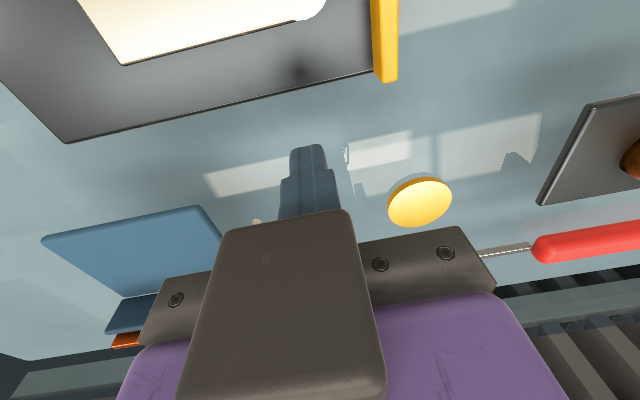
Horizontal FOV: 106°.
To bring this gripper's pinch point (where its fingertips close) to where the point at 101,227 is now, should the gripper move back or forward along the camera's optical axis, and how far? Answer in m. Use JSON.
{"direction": "forward", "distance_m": 0.038}

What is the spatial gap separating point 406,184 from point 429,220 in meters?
0.05

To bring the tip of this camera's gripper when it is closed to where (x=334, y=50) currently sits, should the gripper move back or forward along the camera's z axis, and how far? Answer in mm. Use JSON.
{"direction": "back", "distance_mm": 32}

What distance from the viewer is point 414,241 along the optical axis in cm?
7.1

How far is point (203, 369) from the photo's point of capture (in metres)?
0.04

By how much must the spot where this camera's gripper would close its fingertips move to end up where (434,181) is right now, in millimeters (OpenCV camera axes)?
(94, 8, 32)

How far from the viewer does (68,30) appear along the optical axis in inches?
4.40

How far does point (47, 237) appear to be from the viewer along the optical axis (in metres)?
0.20

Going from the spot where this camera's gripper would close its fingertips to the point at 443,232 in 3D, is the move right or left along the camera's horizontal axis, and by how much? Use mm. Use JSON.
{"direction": "right", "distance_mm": 42}

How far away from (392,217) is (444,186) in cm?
4.8

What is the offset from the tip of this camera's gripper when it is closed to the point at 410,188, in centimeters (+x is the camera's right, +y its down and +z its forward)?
(7.7, 1.4, 3.5)

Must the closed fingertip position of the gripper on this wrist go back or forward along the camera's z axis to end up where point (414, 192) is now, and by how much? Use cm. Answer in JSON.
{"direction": "forward", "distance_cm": 3.8}

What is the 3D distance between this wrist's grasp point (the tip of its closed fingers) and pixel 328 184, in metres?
0.05

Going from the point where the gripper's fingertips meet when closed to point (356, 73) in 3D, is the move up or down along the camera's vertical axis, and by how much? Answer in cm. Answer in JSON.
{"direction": "up", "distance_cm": 4.6}

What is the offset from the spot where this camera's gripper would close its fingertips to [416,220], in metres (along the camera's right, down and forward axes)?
(0.091, 0.041, 0.060)

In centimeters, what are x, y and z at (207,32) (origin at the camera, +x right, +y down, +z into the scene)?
(-5.2, -7.7, 11.3)

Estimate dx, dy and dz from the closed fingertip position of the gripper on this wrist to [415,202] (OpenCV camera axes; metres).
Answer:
(0.085, 0.025, 0.045)

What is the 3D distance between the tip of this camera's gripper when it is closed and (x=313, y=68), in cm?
5.4

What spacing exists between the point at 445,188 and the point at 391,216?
1.87 inches

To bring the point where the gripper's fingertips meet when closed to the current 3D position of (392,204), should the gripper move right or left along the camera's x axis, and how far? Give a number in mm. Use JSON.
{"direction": "right", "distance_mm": 66}
